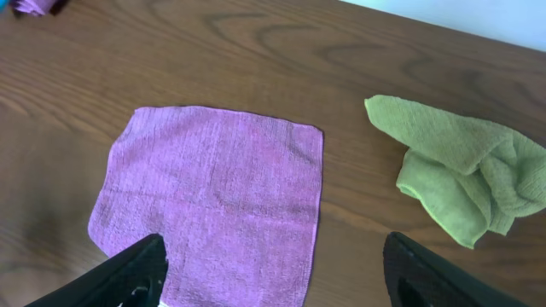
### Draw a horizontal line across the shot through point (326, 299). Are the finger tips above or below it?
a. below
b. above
b

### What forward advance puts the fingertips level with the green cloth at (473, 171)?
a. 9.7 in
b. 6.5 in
a

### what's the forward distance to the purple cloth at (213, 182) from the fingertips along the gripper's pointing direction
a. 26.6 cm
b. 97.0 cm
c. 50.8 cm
a

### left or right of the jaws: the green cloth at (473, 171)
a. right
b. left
a

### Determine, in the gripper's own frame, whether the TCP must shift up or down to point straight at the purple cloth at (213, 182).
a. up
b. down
b

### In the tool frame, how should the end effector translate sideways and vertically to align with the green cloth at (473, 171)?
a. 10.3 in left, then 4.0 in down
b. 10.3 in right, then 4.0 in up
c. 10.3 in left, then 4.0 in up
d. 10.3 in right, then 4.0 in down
d

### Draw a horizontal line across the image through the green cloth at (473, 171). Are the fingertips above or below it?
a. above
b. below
b

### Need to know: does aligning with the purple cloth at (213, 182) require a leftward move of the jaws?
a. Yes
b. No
a

